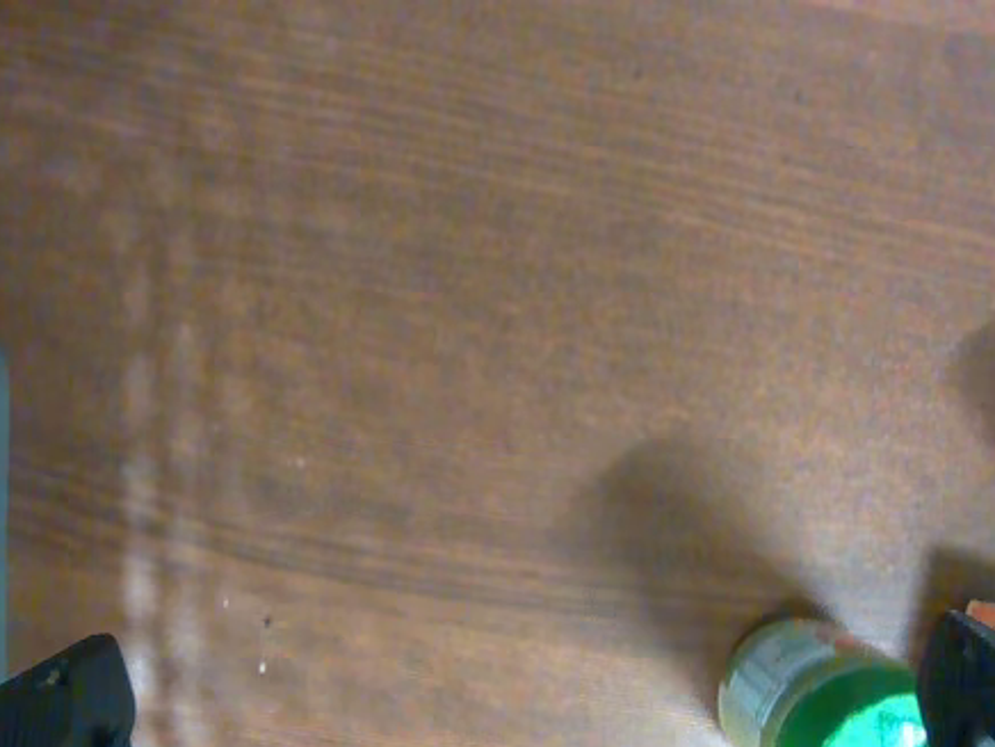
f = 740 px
From the lens, the green jar at pixel (818, 700) is about 9 in away.
To line up on the green jar at pixel (818, 700), the camera view shows the gripper should go down.
Seen from the wrist camera, the green jar at pixel (818, 700) is offset from the fingertips by 4 in to the right.
